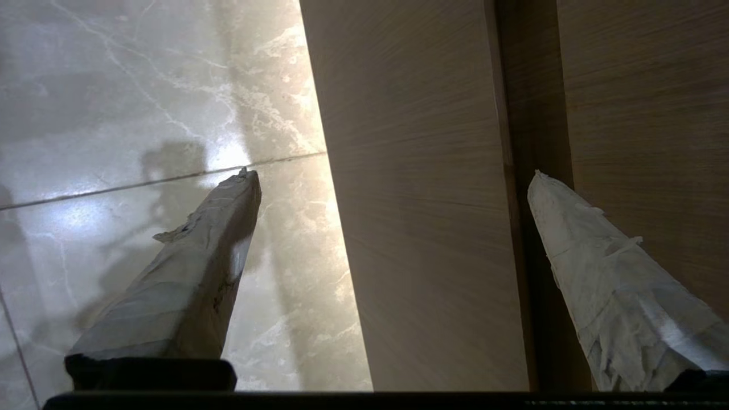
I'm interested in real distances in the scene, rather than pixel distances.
Let me check the distance from point (99, 200) to point (336, 129). Answer: Point (336, 129) lies at a distance from point (99, 200) of about 37.5 centimetres.
From the camera, how far is point (125, 253)? Answer: From the lens, point (125, 253) is about 50.6 centimetres away.
Determine whether point (483, 75) or point (123, 176) is closer to the camera. Answer: Depth-wise, of point (483, 75) and point (123, 176), the nearer is point (483, 75).
